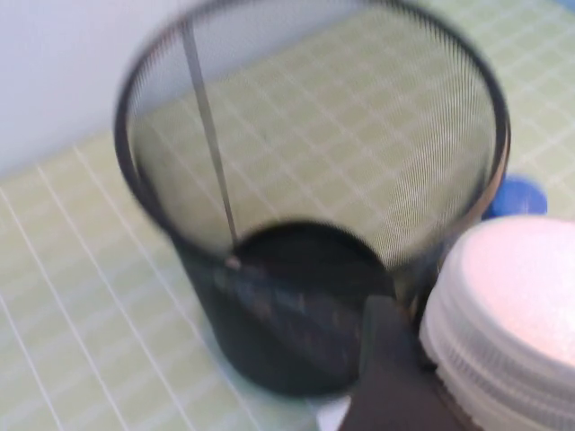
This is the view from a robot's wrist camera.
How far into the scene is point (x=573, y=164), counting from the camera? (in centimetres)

Approximately 63.1 cm.

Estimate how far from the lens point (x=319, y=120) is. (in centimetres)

About 66.2 cm from the camera.

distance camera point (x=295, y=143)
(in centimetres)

The camera is 64.3 cm from point (x=295, y=143).

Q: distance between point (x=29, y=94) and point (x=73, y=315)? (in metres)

Looks like 0.256 m.

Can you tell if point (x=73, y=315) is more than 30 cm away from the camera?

yes

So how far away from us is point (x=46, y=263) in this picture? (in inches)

Around 23.3 in.

